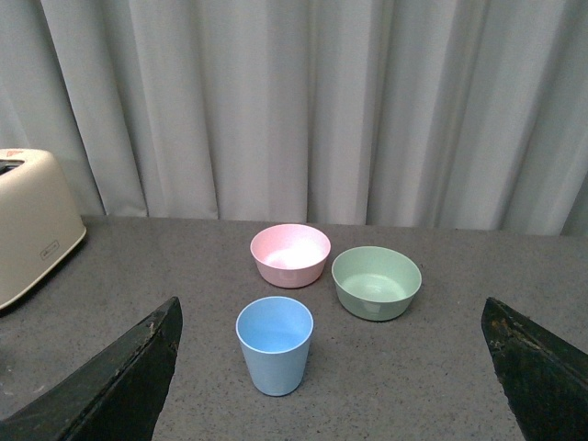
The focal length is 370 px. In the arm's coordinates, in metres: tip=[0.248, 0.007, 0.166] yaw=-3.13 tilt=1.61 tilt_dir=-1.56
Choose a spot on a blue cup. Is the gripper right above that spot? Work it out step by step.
Blue cup: at (274, 325)
Going straight down, the gripper lands: below the picture
Error right in the picture: about -0.038 m
Error up in the picture: about 0.235 m
Picture right, in the arm's axes = (cos(yaw), sin(yaw)) = (cos(-3.13), sin(-3.13)) = (-1.000, -0.012)
Picture up, in the arm's axes = (-sin(yaw), cos(yaw)) = (0.012, -1.000)
Move = error right * picture right + error up * picture up = -0.038 * (-1.000, -0.012) + 0.235 * (0.012, -1.000) = (0.041, -0.235) m
Goal = tip + move = (0.248, 0.007) + (0.041, -0.235) = (0.289, -0.228) m
Distance to move = sqrt(0.041^2 + (-0.235)^2) = 0.239 m
Lined up (within 0.02 m)? 0.239 >= 0.02, so no
